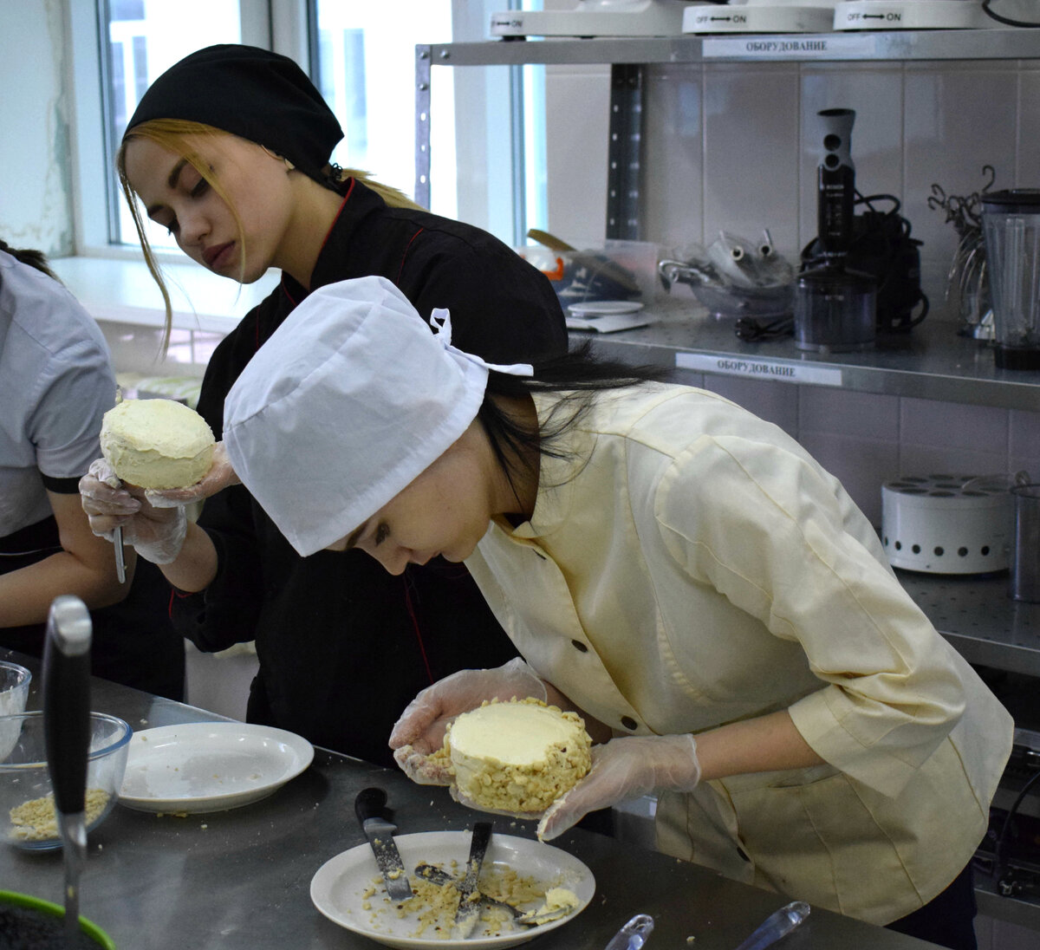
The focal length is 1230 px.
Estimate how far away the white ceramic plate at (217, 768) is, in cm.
138.0
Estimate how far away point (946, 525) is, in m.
2.146
